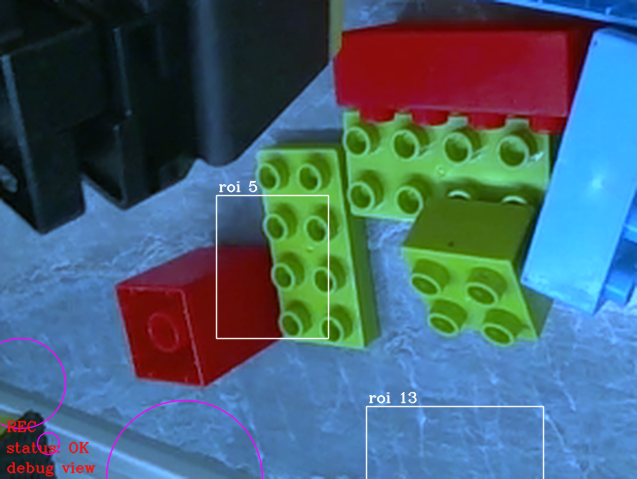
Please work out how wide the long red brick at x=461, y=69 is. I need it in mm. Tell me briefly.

Something like 22 mm.

